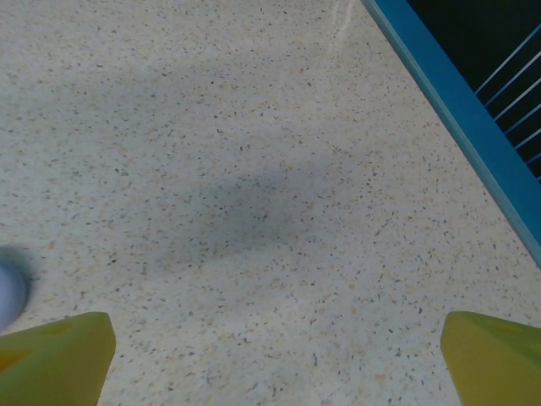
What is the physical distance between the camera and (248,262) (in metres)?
0.239

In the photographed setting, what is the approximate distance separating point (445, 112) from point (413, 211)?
0.130 m

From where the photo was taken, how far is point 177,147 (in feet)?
0.894

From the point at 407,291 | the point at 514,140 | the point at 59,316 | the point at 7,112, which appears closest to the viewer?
the point at 59,316

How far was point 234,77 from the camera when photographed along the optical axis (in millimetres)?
312

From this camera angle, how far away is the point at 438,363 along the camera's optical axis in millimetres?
226

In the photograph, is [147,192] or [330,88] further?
[330,88]

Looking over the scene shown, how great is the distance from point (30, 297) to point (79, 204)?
0.226 ft

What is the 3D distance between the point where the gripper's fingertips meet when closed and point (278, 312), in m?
0.140

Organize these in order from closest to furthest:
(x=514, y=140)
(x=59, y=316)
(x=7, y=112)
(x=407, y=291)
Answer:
1. (x=59, y=316)
2. (x=407, y=291)
3. (x=7, y=112)
4. (x=514, y=140)

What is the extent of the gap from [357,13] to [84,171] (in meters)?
0.336

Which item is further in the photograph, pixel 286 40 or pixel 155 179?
pixel 286 40

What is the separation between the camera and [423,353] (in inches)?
8.97

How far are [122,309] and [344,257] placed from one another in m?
0.159

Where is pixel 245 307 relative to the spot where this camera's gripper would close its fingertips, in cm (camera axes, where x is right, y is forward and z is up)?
(-1.9, 13.3, -3.4)

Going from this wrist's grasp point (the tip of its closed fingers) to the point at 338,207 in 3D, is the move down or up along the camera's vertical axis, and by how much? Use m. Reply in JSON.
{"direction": "up", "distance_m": 0.034}

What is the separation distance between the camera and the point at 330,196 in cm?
27.1

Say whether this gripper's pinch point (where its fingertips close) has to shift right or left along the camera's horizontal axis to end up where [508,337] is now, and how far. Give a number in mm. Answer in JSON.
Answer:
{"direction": "right", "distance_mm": 51}

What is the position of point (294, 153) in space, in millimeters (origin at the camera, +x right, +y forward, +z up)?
(20, 284, 45)

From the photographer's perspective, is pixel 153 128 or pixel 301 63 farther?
pixel 301 63

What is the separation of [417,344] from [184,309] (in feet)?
0.533

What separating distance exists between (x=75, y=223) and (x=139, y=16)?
22.6 centimetres

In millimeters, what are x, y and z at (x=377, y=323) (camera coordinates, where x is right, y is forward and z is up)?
(75, 233, -83)

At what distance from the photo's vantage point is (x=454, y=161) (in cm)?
30.3

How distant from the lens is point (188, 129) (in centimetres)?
28.1

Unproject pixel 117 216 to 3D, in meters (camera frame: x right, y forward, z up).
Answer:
(-0.113, 0.242, -0.008)

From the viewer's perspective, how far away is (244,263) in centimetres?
23.9
